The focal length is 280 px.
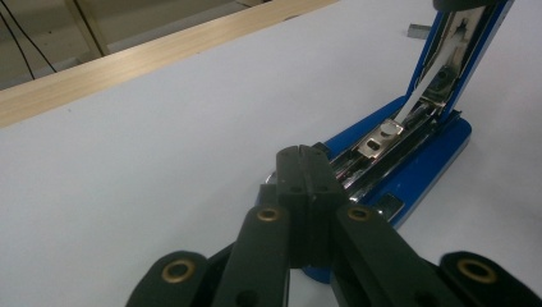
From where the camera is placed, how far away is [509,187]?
0.483 feet

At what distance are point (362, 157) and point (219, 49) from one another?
0.18 metres

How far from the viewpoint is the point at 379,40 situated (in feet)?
0.85

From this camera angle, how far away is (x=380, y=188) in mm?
129

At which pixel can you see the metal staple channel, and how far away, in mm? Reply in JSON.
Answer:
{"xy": [390, 150], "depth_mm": 130}

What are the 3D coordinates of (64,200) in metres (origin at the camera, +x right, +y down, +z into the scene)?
(-0.109, 0.025, 0.146)

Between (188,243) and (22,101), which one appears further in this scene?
(22,101)

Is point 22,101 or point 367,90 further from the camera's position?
point 22,101

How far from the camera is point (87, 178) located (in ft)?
0.51

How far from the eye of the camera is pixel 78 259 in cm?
12.4

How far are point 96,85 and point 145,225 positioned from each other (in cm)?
18.5

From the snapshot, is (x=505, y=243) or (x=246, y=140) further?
(x=246, y=140)

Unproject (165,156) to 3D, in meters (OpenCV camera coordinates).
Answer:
(-0.063, 0.002, 0.165)

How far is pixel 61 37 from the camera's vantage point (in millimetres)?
1044

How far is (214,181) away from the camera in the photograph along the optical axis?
153 mm

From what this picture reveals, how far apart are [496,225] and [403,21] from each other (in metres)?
0.23

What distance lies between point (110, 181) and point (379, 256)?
0.15 metres

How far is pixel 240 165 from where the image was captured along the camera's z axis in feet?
0.52
